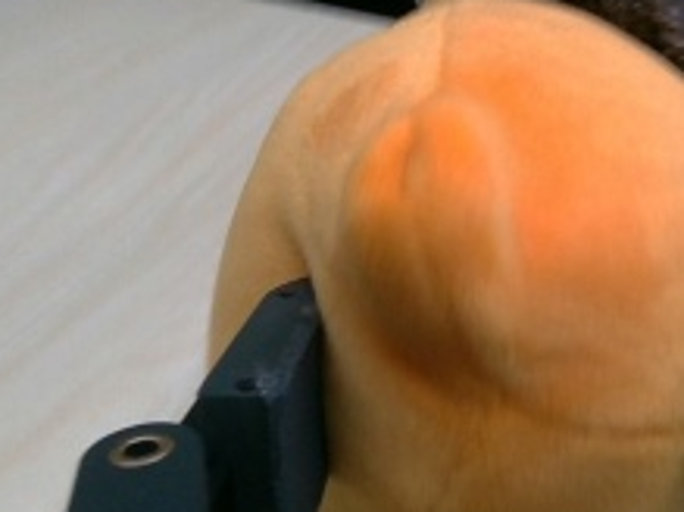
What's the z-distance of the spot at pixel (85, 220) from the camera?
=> Close to 31.5 cm.
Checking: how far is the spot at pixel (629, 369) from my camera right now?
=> About 7.4 cm from the camera.
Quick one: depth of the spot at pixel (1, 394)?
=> I'd say 24.0 cm.
